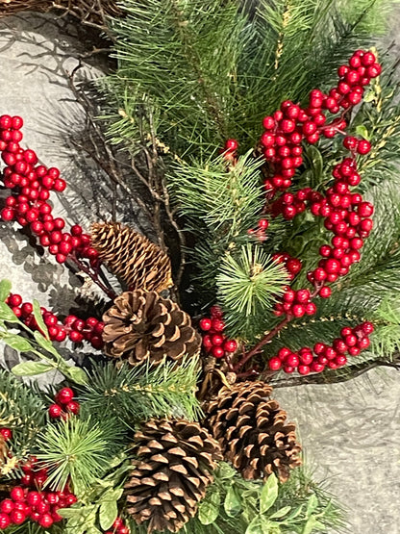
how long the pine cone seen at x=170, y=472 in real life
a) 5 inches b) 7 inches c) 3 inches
c) 3 inches
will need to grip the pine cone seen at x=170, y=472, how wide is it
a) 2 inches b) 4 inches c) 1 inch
a) 2 inches
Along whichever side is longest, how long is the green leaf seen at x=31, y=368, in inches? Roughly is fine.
1 inch
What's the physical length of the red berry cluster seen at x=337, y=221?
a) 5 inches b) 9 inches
a) 5 inches
